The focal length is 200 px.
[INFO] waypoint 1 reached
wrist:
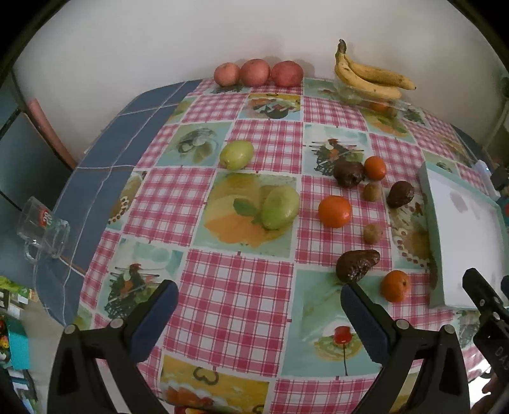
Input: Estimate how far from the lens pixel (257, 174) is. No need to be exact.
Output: 265 mm
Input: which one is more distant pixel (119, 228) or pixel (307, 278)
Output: pixel (119, 228)
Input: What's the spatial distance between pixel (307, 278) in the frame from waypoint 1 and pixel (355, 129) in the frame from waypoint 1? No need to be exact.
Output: 278 mm
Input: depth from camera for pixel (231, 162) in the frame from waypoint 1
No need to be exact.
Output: 246 mm
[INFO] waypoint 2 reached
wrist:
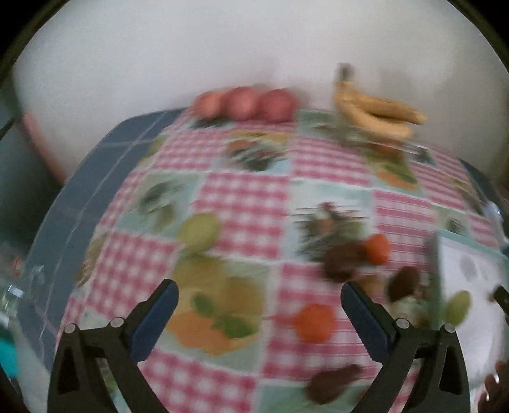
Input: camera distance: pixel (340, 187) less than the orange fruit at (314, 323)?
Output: no
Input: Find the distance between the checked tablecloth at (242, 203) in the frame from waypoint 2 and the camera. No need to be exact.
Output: 249 mm
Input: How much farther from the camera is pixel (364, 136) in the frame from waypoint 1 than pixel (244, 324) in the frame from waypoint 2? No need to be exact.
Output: 114 mm
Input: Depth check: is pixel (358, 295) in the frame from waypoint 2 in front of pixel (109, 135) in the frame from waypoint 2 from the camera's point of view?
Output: yes
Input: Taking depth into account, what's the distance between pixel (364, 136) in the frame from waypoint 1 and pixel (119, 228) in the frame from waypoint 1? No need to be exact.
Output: 433 mm
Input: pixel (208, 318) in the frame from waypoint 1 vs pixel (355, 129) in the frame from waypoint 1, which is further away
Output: pixel (355, 129) in the frame from waypoint 1
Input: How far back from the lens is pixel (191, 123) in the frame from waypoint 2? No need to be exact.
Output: 384 mm
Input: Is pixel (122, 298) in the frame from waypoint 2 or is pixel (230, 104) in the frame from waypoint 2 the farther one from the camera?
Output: pixel (230, 104) in the frame from waypoint 2
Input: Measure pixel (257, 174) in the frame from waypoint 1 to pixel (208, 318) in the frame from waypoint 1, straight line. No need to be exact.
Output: 193 mm
